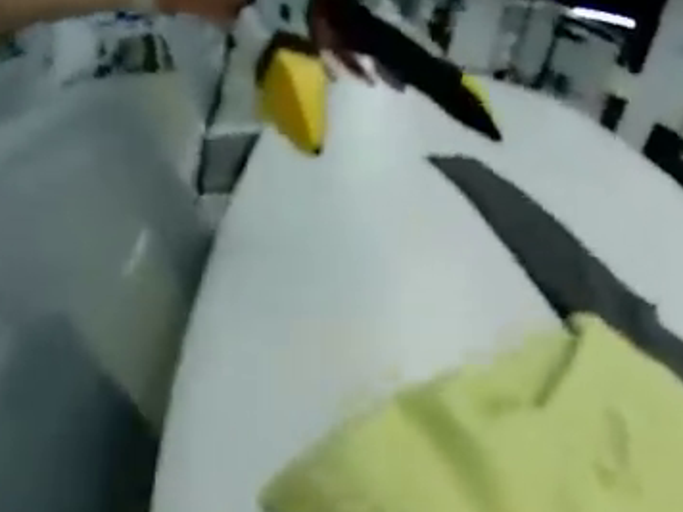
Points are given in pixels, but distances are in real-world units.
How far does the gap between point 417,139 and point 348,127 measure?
10.4 cm

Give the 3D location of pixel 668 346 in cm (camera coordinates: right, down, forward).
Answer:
(30.9, 6.7, 28.5)

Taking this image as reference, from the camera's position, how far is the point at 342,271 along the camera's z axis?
304 mm

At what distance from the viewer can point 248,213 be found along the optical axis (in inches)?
14.12

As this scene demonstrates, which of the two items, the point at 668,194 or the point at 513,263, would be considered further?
the point at 668,194

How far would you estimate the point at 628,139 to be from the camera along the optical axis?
2.492m

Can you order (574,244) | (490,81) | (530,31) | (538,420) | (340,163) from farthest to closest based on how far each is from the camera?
(530,31)
(490,81)
(340,163)
(574,244)
(538,420)

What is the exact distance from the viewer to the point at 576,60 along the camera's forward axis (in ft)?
14.617

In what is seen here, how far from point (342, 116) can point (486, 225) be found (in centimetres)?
34.5

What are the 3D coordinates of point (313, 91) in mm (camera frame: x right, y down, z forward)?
(-12, -67, 152)

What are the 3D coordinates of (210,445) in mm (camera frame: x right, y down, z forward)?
(-69, 91, 179)

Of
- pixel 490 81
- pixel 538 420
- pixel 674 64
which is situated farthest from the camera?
pixel 674 64

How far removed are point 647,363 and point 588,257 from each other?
0.153 meters

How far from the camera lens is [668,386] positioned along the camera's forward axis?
24.3 centimetres

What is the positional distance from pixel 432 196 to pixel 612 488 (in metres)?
0.338

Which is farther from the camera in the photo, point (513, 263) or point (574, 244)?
point (574, 244)

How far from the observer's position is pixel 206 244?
1.110ft

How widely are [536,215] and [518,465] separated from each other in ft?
1.136

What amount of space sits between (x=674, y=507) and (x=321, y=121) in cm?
29.8

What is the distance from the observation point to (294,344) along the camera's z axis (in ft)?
0.790

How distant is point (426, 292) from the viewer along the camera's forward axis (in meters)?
0.297

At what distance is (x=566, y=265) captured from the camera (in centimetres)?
36.2
